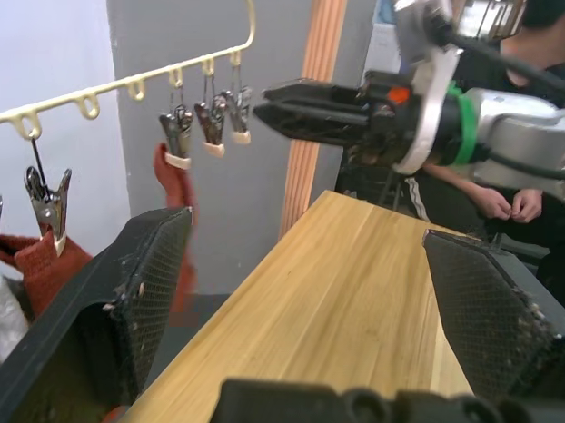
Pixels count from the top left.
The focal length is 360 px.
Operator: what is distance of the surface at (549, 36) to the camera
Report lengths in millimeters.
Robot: 856
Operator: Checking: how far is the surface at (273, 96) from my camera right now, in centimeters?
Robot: 23.1
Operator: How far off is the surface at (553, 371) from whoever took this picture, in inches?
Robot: 2.4
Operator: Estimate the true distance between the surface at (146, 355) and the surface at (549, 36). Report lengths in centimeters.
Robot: 113.1
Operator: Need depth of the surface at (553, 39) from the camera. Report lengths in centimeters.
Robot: 85.5
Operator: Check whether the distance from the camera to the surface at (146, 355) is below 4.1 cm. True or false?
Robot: False
